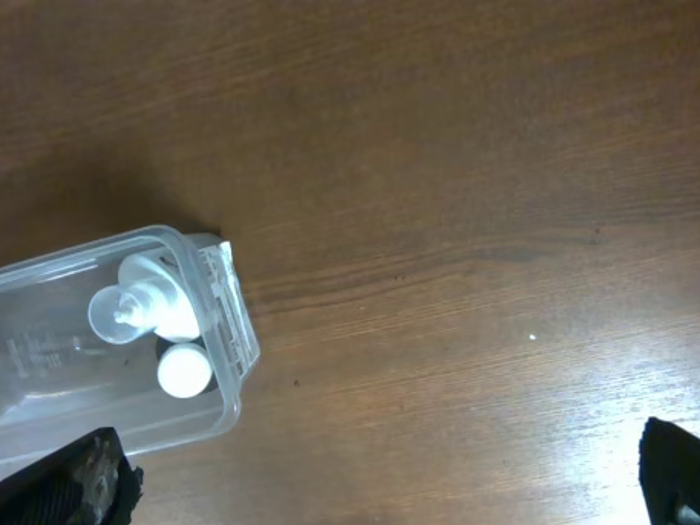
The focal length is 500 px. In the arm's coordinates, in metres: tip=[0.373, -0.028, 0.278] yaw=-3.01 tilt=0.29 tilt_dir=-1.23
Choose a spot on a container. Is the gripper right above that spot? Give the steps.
Container: pixel (5, 377)
Spot straight below the gripper: (388, 265)
Gap right in the picture ≈ -0.324 m
Gap up in the picture ≈ -0.102 m
Picture right, in the arm's axes = (cos(yaw), sin(yaw)) = (cos(-3.01), sin(-3.01)) = (-0.991, -0.131)
Picture up, in the arm's axes = (-sin(yaw), cos(yaw)) = (0.131, -0.991)
Move = gap right × picture right + gap up × picture up = -0.324 × (-0.991, -0.131) + (-0.102) × (0.131, -0.991) = (0.308, 0.144) m
Goal = tip + move = (0.373, -0.028) + (0.308, 0.144) = (0.681, 0.116) m
Length of the move = √(0.308² + 0.144²) = 0.340 m
Lined up (within 0.02 m)? 0.340 ≥ 0.02, so no
